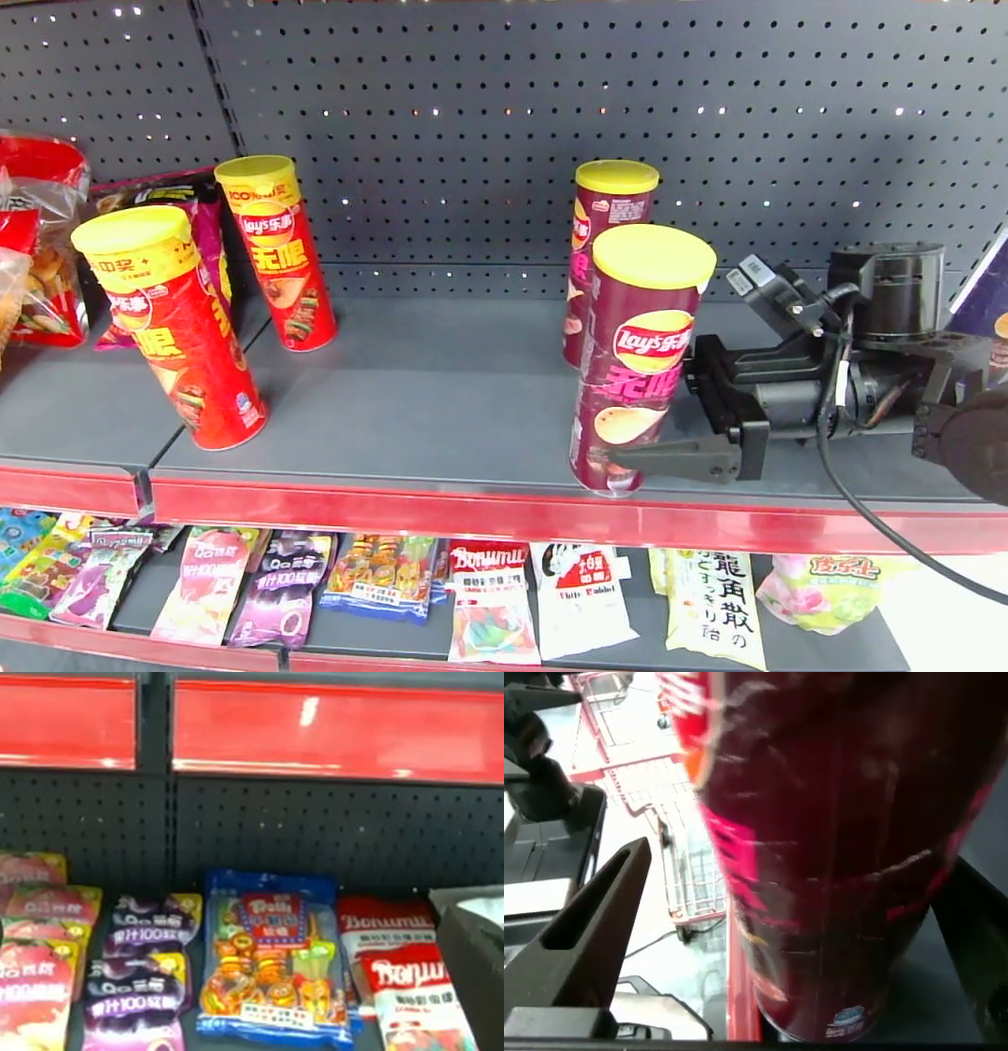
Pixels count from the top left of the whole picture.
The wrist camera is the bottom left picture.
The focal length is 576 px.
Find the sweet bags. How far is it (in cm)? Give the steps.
Position in the image: (278, 966)
Endpoints: (205, 954), (343, 963)
Size in the image = sqrt((343 - 205)**2 + (963 - 954)**2) = 138 px
Actual size ~ 15.1 cm
Depth = focal length * actual size / size in the image = 576 * 15.1 / 138 = 63.0 cm
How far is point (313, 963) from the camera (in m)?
0.624
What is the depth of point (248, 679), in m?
0.263
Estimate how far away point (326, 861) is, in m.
0.712
